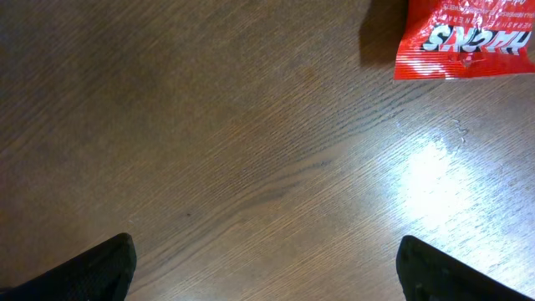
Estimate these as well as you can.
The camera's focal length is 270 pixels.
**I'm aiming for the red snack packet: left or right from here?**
right

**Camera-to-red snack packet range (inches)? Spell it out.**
eight inches

